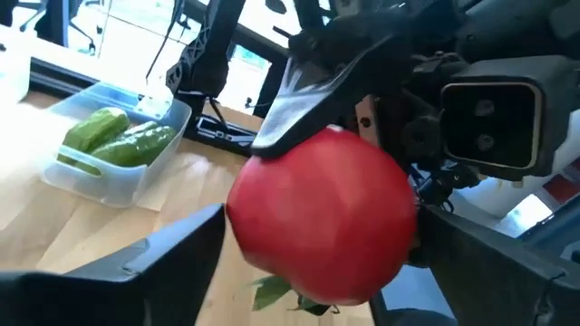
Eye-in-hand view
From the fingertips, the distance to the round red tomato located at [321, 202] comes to 2.1 centimeters.
